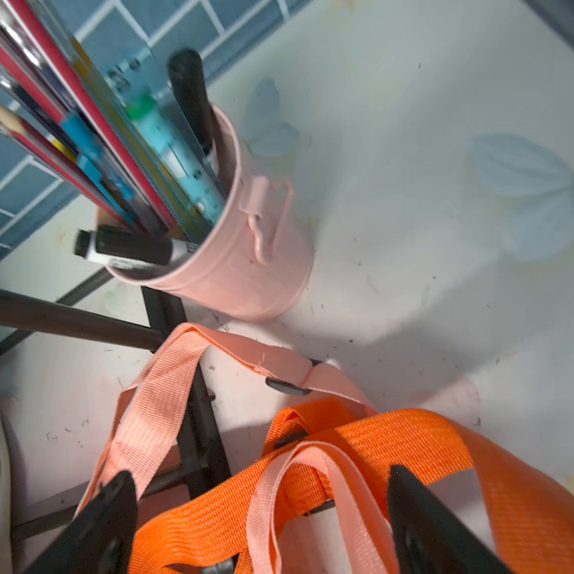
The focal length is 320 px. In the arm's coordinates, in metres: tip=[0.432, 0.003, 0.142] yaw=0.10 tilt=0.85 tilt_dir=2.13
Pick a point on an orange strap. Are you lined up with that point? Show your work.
Orange strap: pixel (360, 438)
Going straight down, the gripper lands at: (329, 444)
Offset right in the image ≈ 0.015 m
Offset up in the image ≈ 0.003 m
Image right, in the arm's axes = (cos(yaw), sin(yaw)) = (cos(0.10), sin(0.10)) = (0.995, 0.100)
Image up, in the arm's axes = (-sin(yaw), cos(yaw)) = (-0.100, 0.995)
Move = offset right · image right + offset up · image up = 0.015 · (0.995, 0.100) + 0.003 · (-0.100, 0.995) = (0.015, 0.004) m
Goal = tip + move = (0.432, 0.003) + (0.015, 0.004) = (0.447, 0.007) m
Length of the move = √(0.015² + 0.004²) = 0.016 m
Lined up (within 0.02 m)? 0.016 < 0.02, so yes
